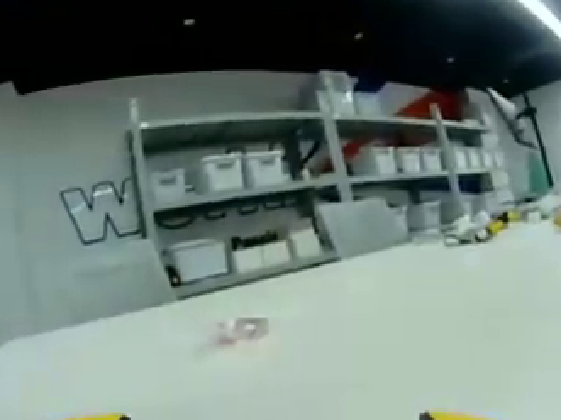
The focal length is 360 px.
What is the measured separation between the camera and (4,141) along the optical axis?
2658mm

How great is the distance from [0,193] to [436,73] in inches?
216.08

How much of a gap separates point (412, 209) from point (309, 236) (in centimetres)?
140.9

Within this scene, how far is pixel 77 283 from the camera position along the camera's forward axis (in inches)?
56.21

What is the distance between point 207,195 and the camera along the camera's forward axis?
2.819 m

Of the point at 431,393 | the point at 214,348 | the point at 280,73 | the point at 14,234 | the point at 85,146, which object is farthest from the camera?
the point at 280,73

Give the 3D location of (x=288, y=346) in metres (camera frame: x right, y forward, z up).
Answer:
(0.011, 0.438, -0.174)

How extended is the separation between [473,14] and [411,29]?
33.57 inches

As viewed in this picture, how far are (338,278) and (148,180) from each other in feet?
7.217

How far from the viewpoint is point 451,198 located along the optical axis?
393.8 cm

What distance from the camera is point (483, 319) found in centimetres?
37.2

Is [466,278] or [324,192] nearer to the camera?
[466,278]

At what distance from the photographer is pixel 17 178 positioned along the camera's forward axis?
268.5cm

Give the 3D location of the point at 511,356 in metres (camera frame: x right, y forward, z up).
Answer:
(0.206, 0.251, -0.121)

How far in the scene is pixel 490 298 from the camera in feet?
1.470

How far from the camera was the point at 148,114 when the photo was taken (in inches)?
131.44

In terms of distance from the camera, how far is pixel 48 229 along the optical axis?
2.749 metres

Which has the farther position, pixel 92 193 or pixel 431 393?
pixel 92 193

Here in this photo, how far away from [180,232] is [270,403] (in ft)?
9.616

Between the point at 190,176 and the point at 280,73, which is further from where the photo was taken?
the point at 280,73

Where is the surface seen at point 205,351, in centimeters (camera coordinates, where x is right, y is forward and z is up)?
(-10.8, 48.0, -20.1)

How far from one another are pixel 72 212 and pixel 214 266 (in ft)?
4.660

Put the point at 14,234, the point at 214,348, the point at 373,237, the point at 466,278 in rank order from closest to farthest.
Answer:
the point at 214,348
the point at 466,278
the point at 373,237
the point at 14,234
